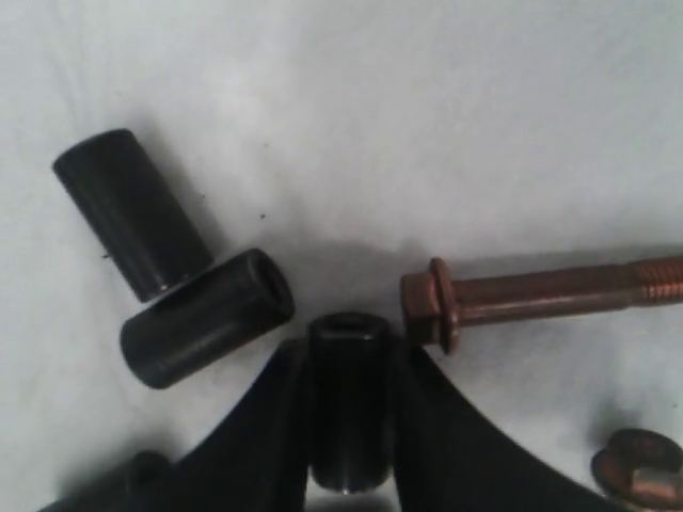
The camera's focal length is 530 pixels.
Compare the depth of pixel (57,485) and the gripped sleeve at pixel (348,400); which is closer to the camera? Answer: the gripped sleeve at pixel (348,400)
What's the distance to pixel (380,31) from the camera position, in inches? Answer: The camera is 4.5 inches from pixel (380,31).
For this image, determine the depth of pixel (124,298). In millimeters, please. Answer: Roughly 126 millimeters.
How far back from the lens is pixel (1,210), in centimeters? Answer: 12.4 centimeters from the camera.
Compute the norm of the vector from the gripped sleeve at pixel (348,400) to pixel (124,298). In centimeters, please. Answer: ~6.0 centimeters
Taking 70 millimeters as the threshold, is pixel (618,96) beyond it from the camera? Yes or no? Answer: Yes.
